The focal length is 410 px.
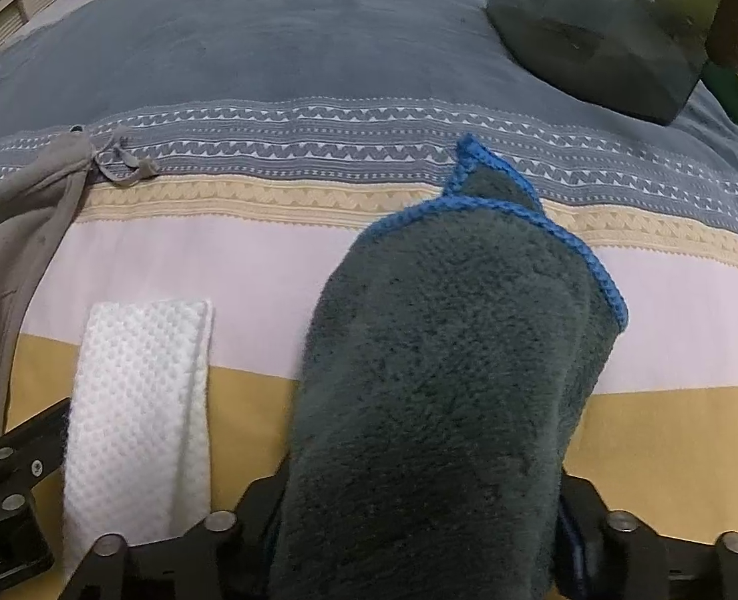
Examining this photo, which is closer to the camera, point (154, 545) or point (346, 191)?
point (154, 545)

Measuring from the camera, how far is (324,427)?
0.084 m

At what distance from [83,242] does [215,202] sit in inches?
2.99

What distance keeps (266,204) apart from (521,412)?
14.1cm

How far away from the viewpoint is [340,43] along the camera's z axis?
0.237 meters

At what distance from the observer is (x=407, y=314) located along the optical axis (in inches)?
3.49

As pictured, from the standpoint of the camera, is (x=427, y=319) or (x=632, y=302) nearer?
(x=427, y=319)

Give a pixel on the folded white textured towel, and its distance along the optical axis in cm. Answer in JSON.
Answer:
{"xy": [138, 415], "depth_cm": 12.0}

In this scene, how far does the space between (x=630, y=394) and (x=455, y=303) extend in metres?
0.083

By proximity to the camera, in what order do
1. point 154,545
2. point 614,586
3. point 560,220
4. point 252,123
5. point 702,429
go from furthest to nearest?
1. point 252,123
2. point 560,220
3. point 702,429
4. point 154,545
5. point 614,586

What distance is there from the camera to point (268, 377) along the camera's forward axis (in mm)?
138

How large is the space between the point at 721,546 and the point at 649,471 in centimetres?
5.8

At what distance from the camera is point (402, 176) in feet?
0.569

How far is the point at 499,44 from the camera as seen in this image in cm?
23.8

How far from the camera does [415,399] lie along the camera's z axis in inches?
3.04

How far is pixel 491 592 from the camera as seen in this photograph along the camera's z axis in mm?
57

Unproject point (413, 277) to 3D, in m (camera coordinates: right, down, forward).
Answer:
(0.010, -0.005, 0.093)

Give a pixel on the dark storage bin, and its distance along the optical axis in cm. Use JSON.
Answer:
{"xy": [608, 13], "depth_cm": 18.1}

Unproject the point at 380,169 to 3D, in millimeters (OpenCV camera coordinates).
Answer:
(4, -57, 177)
